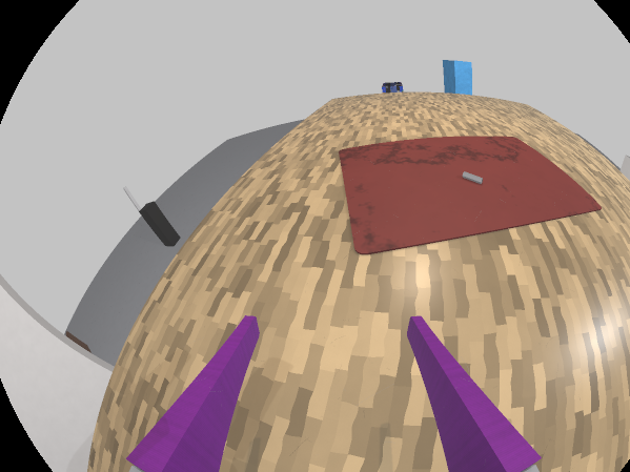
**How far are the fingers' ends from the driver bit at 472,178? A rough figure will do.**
~12 in.

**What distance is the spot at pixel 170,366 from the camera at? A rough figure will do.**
~7 in.

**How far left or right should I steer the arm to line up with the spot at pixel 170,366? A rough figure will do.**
7 in left.

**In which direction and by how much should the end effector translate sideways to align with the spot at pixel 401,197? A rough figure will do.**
3 in right.

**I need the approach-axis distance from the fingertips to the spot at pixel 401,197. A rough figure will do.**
~8 in.

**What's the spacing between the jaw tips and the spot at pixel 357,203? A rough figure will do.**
~8 in.

